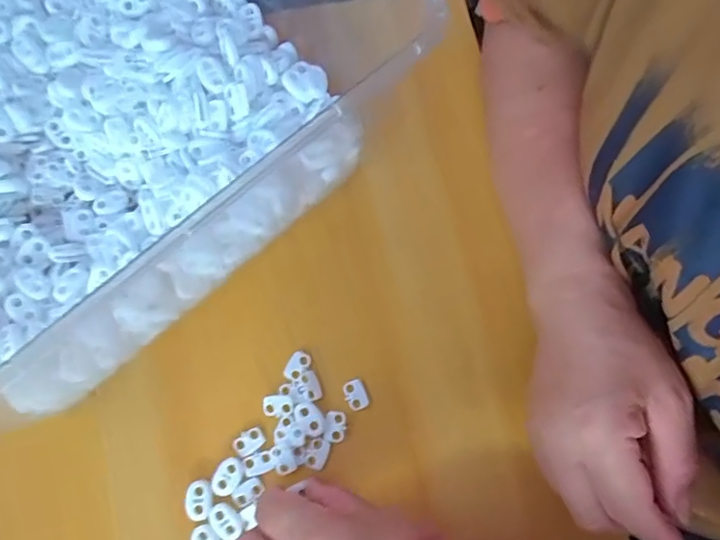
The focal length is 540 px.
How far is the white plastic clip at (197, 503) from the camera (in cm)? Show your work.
Opposite edges: (198, 479), (198, 522)
True size ~ 2.5 cm
Apparent size = 522 - 479 = 43 px
Depth = focal length * true size / apparent size = 540 * 2.5 / 43 = 31.4 cm
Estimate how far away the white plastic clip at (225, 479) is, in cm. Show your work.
Opposite edges: (240, 460), (214, 493)
True size ~ 2.5 cm
Apparent size = sqrt((240 - 214)**2 + (493 - 460)**2) = 42 px
Depth = focal length * true size / apparent size = 540 * 2.5 / 42 = 32.1 cm
